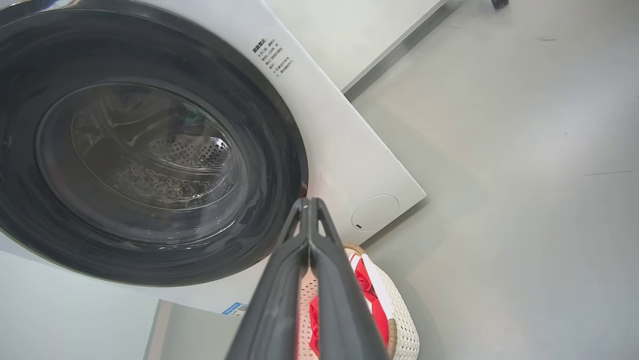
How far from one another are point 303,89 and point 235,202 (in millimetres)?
231

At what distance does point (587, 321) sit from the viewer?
0.306 metres

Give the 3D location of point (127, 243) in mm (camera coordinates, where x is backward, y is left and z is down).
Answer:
(-458, 365, 86)

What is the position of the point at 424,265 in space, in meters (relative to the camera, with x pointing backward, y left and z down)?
(-0.514, -0.220, 0.141)

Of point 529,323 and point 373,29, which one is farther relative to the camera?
point 373,29

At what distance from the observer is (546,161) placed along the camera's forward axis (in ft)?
1.467

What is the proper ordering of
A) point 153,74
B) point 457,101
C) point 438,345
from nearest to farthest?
1. point 153,74
2. point 438,345
3. point 457,101

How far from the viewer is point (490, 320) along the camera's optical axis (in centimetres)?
38.8

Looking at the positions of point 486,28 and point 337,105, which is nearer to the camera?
point 337,105

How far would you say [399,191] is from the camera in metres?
0.527

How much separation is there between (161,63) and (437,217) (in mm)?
561

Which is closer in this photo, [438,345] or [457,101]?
[438,345]

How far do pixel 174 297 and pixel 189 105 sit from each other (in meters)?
0.454

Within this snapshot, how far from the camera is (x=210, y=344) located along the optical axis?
93.1 cm

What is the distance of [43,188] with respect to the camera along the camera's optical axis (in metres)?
0.356

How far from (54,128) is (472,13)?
45.66 inches

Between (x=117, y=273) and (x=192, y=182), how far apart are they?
0.233 meters

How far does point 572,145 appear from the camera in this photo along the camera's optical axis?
42.9 centimetres

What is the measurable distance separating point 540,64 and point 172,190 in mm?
855

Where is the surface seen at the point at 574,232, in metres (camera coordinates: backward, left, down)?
(-0.367, -0.399, 0.055)

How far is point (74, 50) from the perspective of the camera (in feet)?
0.869

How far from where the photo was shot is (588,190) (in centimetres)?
38.0

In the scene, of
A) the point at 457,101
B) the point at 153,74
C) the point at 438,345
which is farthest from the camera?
the point at 457,101
